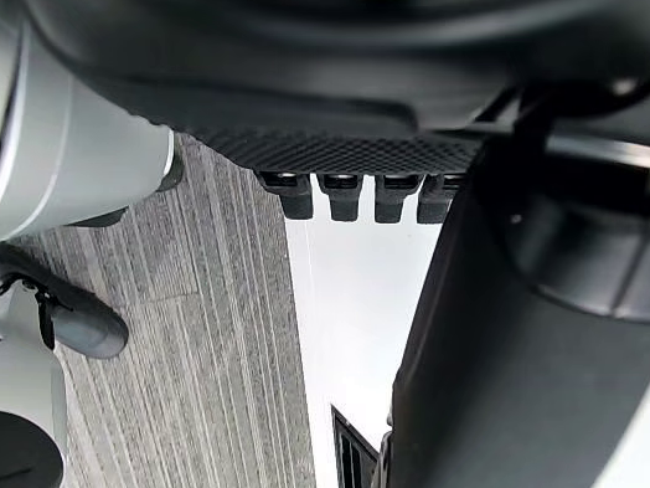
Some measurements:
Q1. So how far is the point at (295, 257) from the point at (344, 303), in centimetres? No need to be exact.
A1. 17

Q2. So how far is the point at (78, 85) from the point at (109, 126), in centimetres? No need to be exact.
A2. 2

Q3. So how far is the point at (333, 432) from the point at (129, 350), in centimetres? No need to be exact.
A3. 34

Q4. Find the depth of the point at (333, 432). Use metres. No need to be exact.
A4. 0.60

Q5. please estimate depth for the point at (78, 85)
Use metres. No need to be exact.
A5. 0.15

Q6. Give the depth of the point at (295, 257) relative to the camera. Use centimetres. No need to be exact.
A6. 62

